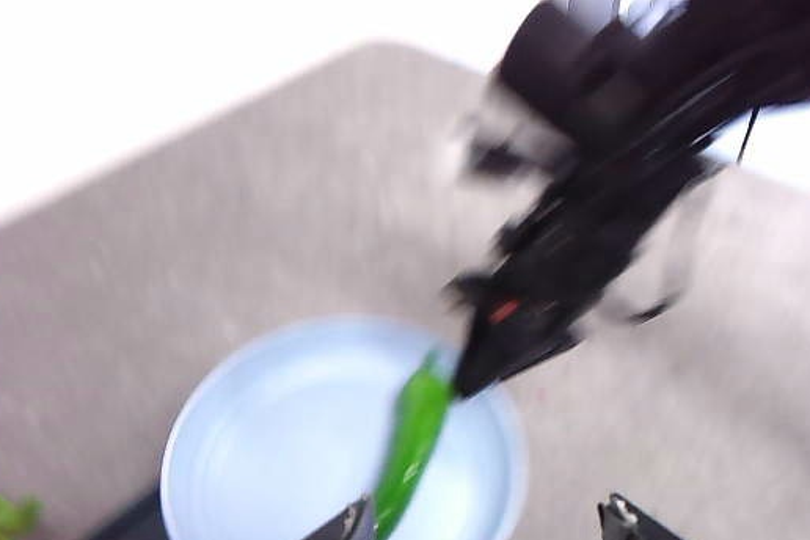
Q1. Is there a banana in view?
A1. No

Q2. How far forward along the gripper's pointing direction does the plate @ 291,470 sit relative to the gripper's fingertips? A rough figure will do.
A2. 13in.

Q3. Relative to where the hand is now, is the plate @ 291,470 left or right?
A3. Left.

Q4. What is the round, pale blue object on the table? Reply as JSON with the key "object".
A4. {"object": "plate"}

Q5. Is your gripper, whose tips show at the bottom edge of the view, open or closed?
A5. It's open

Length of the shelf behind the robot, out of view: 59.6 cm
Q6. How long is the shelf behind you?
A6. 59.6 cm

